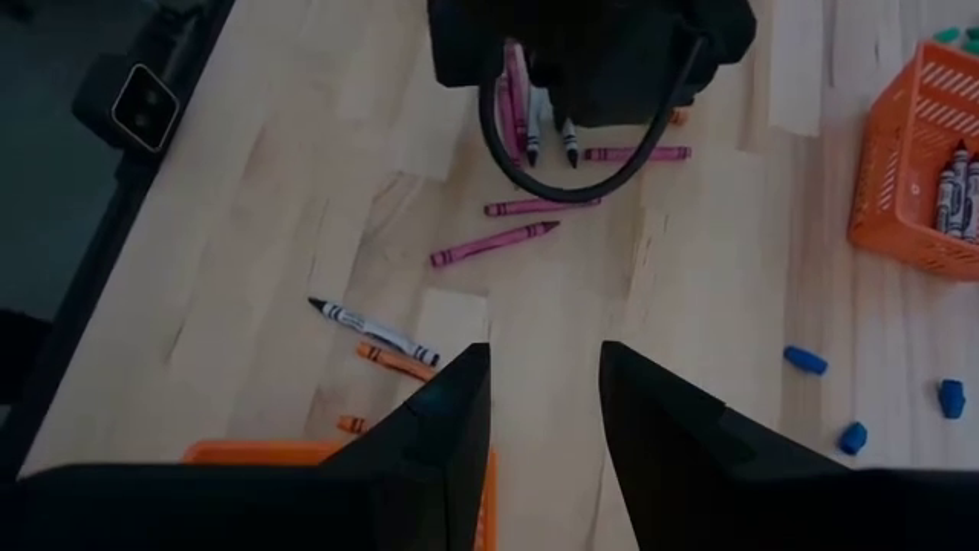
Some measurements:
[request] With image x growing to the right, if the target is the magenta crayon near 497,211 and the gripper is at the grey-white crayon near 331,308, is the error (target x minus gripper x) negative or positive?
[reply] Positive
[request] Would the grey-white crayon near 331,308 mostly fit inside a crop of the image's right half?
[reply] No
